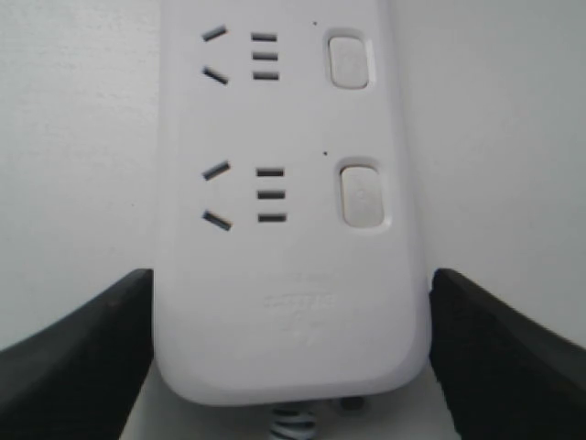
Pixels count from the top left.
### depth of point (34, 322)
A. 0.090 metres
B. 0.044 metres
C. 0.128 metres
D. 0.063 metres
C.

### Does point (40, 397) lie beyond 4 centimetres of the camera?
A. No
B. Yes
B.

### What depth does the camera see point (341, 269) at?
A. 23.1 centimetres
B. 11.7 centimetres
B.

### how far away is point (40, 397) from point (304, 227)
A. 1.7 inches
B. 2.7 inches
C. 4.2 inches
B.

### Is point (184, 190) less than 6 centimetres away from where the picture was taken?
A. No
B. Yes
A.

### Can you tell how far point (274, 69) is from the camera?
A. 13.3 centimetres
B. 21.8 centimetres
A.

